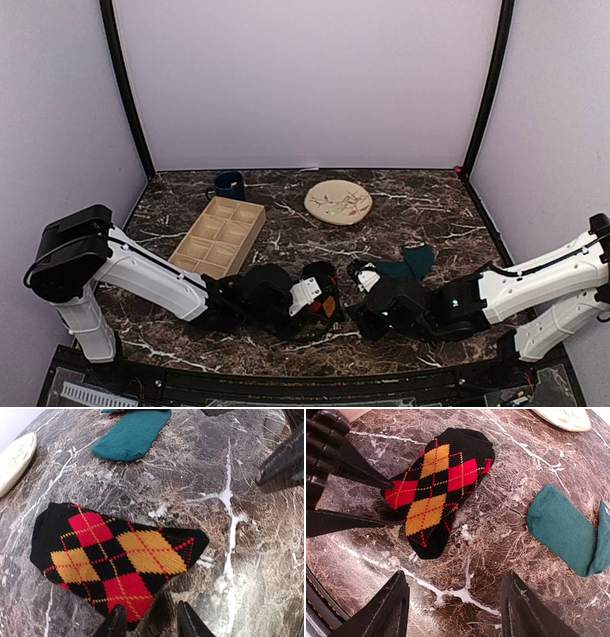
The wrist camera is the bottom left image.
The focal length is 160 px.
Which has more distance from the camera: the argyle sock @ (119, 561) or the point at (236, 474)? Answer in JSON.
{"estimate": "point at (236, 474)"}

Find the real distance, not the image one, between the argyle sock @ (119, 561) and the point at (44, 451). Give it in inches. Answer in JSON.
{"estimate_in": 11}

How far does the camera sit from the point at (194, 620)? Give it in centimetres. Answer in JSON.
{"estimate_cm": 6}

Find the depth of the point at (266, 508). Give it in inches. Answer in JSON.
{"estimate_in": 5}

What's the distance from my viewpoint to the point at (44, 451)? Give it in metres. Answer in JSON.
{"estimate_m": 0.25}

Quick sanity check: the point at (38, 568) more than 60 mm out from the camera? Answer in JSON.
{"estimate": true}

